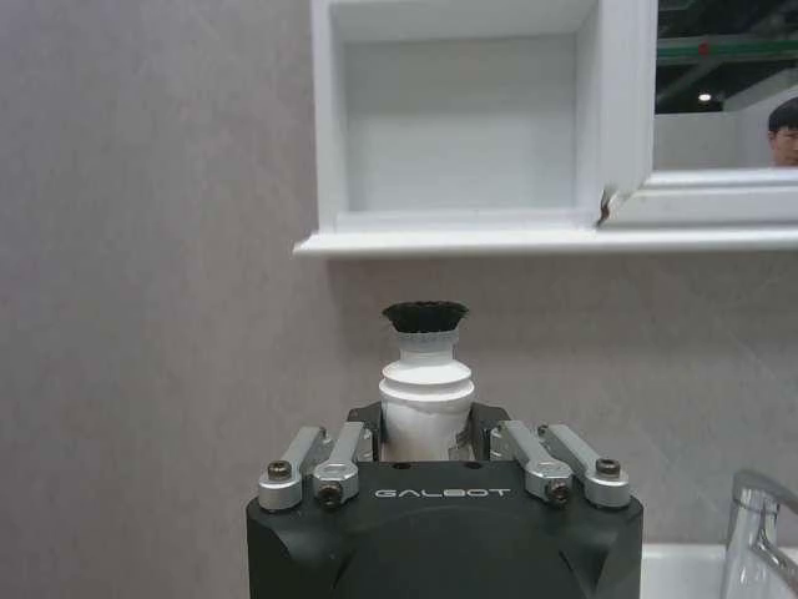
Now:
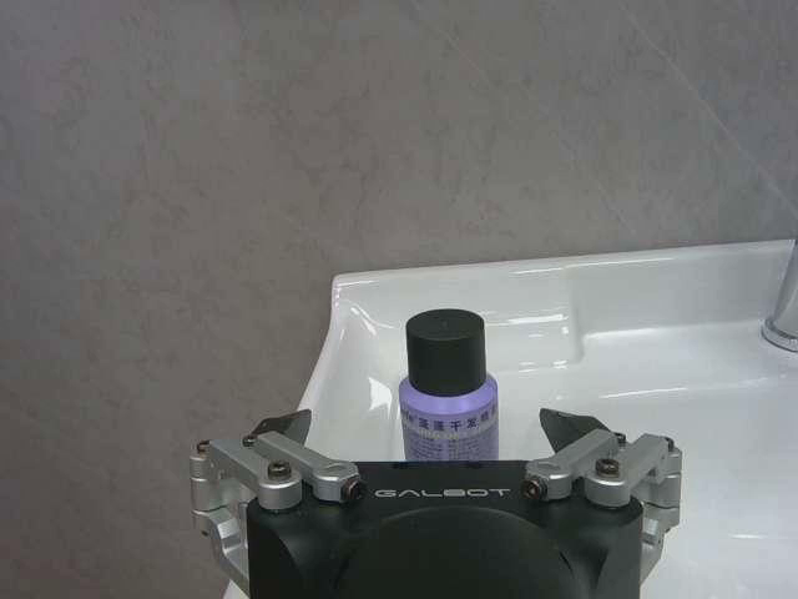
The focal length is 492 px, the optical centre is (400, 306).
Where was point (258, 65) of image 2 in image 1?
[358, 399]
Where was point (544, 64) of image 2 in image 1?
[546, 415]
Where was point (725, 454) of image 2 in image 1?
out of view
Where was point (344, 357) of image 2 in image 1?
out of view
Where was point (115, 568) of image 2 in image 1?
out of view
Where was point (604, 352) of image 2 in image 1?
out of view
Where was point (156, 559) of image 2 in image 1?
out of view
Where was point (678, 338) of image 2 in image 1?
out of view
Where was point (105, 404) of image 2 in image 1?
out of view
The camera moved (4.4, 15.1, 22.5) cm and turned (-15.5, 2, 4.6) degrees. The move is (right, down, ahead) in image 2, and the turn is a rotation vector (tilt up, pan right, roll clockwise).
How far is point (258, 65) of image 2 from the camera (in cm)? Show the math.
Match in image 1: (358, 399)
Lens distortion: small
Without the rotation = (358, 399) rotated by (15.5, -2, -4.6) degrees = (344, 269)
Shift in y = 269 - 65 = 204 px
Pixels from centre = 269 - 306 = -37 px
Depth = (focal length · move down - pixels from centre · move ahead) / shift = (492 · 15.1 - (-37) · 22.5) / 204 = (7429.2 - (-832.5)) / 204 = 8261.7 / 204 = 40.5 cm
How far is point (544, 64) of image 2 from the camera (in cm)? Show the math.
Match in image 1: (546, 415)
Lens distortion: small
Without the rotation = (546, 415) rotated by (15.5, -2, -4.6) degrees = (528, 269)
Shift in y = 269 - 64 = 205 px
Pixels from centre = 269 - 306 = -37 px
Depth = (focal length · move down - pixels from centre · move ahead) / shift = (492 · 15.1 - (-37) · 22.5) / 205 = (7429.2 - (-832.5)) / 205 = 8261.7 / 205 = 40.3 cm
